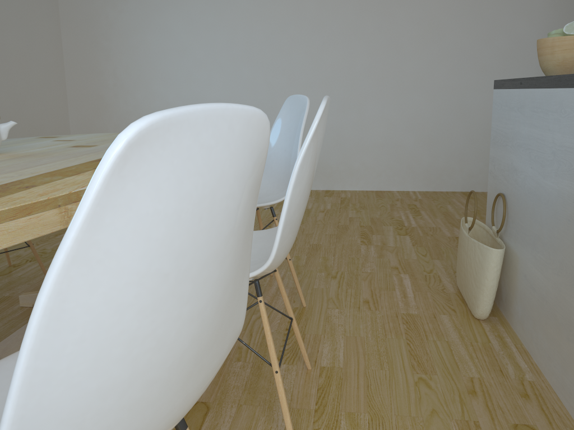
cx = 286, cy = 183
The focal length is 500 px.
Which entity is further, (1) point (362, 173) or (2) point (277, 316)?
(1) point (362, 173)

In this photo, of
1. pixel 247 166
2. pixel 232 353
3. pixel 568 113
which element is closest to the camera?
pixel 247 166

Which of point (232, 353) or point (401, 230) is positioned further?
point (401, 230)

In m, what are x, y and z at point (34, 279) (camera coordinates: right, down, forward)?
(-1.27, 0.48, 2.50)

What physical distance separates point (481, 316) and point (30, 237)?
5.51ft

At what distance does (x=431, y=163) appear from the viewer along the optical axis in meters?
4.49

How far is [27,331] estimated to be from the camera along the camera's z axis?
1.37 feet

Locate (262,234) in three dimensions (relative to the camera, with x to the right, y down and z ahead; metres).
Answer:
(-0.08, 0.16, 1.56)

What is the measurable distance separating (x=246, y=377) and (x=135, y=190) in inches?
52.4

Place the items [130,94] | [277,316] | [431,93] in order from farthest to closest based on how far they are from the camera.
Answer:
[130,94], [431,93], [277,316]

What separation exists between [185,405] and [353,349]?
4.01 feet

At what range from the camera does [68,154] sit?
158cm

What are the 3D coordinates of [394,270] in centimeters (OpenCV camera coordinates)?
(55, 45, 255)

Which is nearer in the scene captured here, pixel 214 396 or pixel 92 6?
pixel 214 396

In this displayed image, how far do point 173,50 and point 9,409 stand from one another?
4506mm

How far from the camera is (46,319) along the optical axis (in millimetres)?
421

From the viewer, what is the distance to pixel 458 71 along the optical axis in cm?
432

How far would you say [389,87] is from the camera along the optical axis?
442cm

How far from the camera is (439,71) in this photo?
4.34 m

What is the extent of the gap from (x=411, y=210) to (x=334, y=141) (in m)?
1.08

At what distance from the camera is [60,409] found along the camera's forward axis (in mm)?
460

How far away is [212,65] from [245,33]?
0.42 metres

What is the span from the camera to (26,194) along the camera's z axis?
37.2 inches
